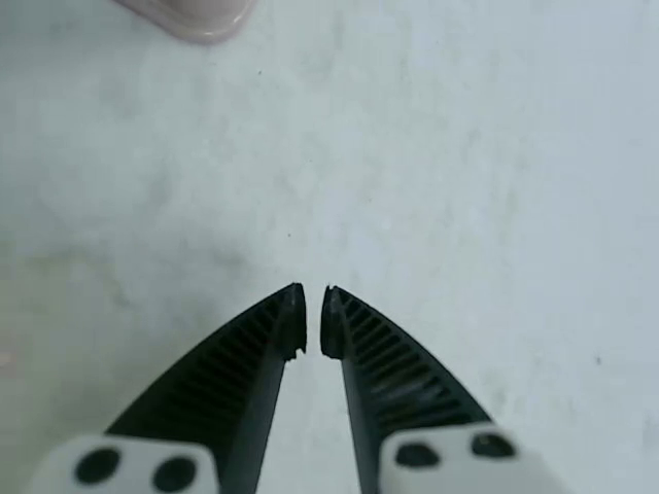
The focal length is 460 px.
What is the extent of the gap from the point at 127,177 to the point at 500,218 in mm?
176

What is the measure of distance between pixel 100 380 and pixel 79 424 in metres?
0.015

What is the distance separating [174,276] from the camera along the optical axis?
0.565 feet

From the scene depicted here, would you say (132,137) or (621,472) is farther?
(621,472)

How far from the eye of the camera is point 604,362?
256mm

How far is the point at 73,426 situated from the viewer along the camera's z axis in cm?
15.3

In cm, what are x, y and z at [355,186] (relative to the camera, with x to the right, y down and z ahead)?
(0.7, -2.7, 20.9)

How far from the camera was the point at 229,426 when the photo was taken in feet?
0.285

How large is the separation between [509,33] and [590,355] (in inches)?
7.12

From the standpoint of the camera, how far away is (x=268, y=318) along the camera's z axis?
12.5 centimetres

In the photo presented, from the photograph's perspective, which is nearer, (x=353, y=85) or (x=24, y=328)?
(x=24, y=328)

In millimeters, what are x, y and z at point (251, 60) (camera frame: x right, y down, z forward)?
(-37, -80, 198)

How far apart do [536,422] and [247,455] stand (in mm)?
193

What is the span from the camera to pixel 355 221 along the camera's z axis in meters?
0.207

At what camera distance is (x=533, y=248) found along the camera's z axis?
24.6 cm

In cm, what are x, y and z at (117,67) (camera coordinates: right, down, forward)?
(-8.4, -6.8, 17.6)

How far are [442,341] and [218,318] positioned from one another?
0.343 feet

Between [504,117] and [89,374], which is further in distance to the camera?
[504,117]

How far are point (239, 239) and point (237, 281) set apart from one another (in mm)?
17

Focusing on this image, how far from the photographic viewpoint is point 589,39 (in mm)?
281

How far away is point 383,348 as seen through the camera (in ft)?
0.364
